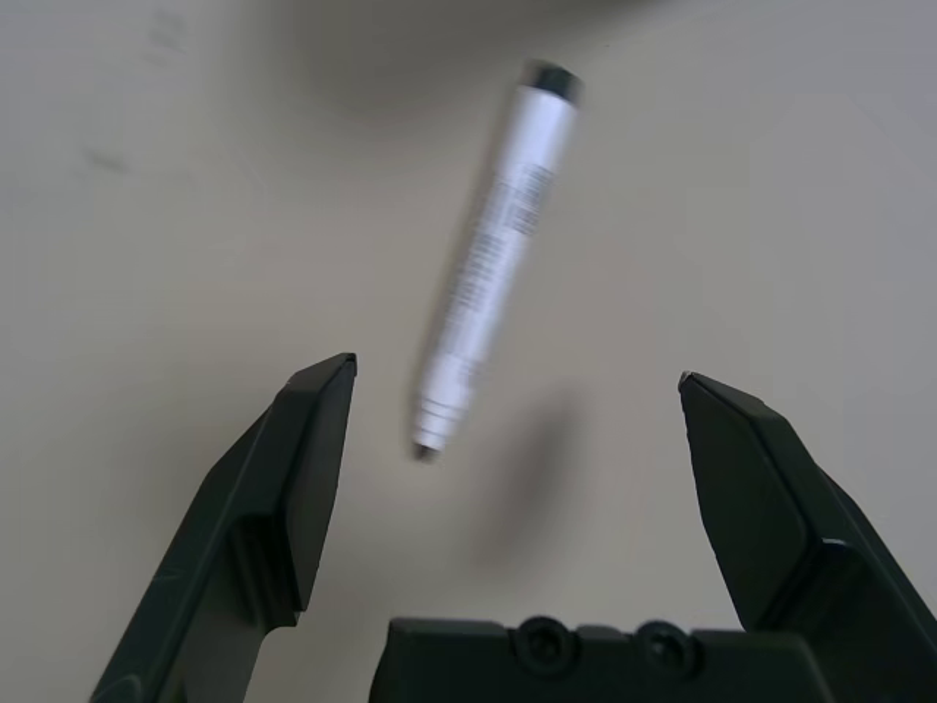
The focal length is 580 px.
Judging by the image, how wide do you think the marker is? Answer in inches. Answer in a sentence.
It's about 0.6 inches across.
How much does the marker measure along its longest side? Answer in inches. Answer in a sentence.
It measures roughly 4.7 inches.
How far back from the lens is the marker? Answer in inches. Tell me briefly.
Somewhere near 6.5 inches.
